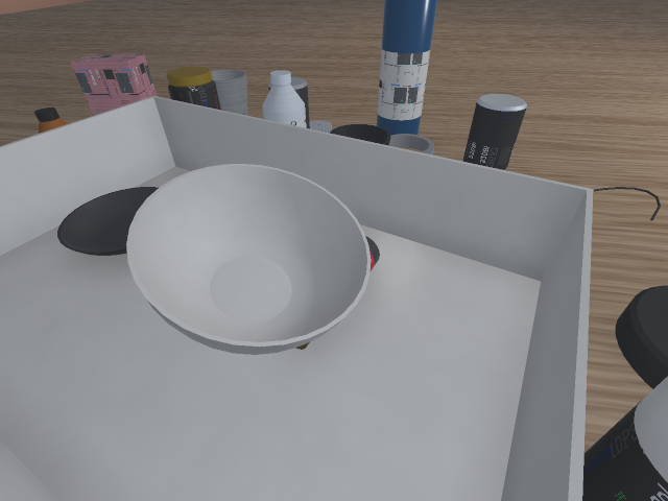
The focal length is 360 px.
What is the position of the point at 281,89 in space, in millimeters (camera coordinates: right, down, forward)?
(-78, -240, 532)

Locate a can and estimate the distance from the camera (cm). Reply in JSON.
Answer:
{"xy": [495, 129], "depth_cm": 55.5}

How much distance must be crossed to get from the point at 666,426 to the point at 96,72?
2.587ft

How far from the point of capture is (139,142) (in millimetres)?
559

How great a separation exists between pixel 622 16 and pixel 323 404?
2766 millimetres

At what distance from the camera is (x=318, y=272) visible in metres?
0.341

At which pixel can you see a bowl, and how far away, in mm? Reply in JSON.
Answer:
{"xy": [248, 258], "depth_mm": 348}

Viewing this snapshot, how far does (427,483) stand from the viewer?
0.251 metres

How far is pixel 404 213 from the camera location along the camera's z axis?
1.455 ft

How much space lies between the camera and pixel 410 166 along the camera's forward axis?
403mm

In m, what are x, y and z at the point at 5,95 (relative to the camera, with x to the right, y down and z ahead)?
(-0.895, -0.422, 0.976)

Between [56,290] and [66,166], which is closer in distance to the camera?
[56,290]

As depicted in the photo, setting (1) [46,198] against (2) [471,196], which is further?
(1) [46,198]

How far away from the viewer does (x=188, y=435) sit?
27.7 centimetres

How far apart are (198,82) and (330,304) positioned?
0.452 meters

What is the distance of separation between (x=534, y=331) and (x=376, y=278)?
0.164 m

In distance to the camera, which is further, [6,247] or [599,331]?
[6,247]

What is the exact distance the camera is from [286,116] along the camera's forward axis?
540 millimetres

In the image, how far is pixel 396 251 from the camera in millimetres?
446
